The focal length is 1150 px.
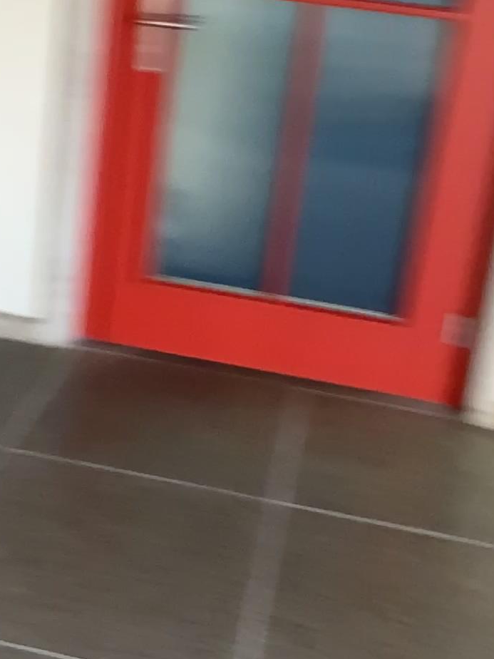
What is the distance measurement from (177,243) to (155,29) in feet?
4.03

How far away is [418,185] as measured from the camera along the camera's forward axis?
3.24m

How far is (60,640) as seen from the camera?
7.27ft

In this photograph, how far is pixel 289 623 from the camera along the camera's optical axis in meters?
2.36

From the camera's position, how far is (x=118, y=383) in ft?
10.7

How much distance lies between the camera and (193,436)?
302 cm

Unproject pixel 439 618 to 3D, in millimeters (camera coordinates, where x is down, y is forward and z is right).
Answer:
(588, 2453, 391)

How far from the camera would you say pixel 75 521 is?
2.58 m

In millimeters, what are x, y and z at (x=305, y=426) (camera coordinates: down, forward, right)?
(259, 3172, 157)

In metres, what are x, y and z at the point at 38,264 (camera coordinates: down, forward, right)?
(-0.19, 3.37, -0.62)

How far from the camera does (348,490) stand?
2.88 metres

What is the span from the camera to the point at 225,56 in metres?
3.99

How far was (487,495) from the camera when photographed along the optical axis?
2.96 m
